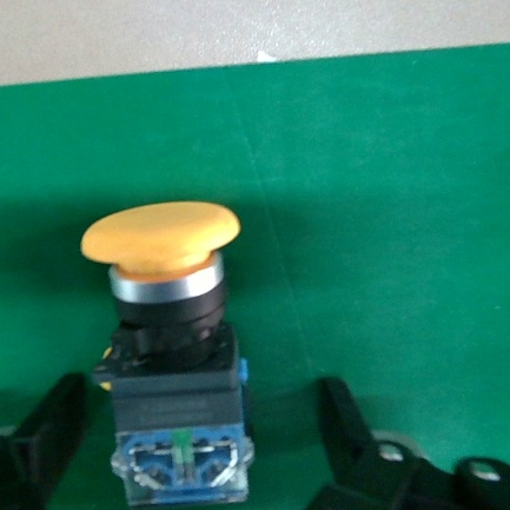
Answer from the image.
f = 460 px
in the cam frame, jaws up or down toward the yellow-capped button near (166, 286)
Up
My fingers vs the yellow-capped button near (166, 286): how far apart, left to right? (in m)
Left by 0.006 m
